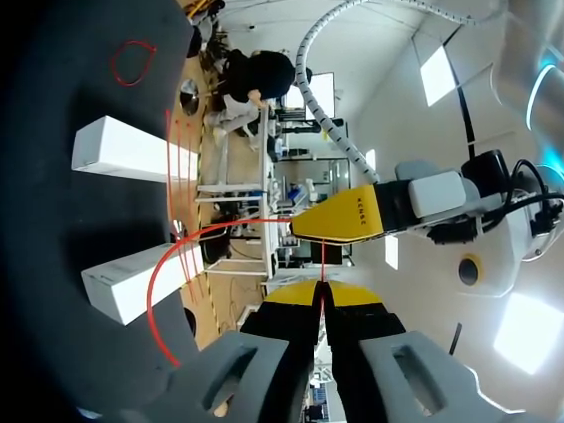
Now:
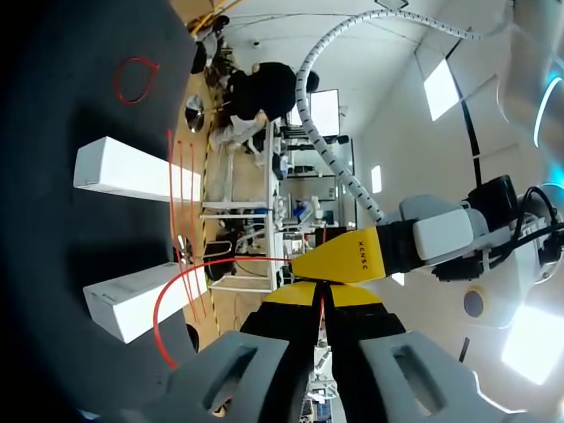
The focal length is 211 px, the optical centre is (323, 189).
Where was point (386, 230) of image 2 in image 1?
[383, 189]
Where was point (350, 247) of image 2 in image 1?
[348, 204]
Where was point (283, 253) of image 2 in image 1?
[278, 236]
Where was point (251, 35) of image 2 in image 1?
[246, 19]
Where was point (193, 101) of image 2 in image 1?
[188, 85]
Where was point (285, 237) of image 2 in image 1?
[280, 219]
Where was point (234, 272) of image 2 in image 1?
[229, 255]
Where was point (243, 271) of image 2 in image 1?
[238, 254]
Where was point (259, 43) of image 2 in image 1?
[254, 27]
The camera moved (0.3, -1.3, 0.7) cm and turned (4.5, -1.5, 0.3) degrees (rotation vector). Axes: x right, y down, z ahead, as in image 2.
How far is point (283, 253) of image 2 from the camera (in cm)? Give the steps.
Same point in image 1: (278, 236)
Lens distortion: small
With the camera's turn undone = (278, 236) rotated by (-4.5, 1.5, -0.3) degrees = (283, 254)
Disparity in y = 254 - 253 = 1 px, too small to triangulate
Depth ≈ 210.7 cm
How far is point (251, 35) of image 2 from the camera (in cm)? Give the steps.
Same point in image 1: (246, 19)
Lens distortion: too large to triangulate
Depth ≈ 201.8 cm
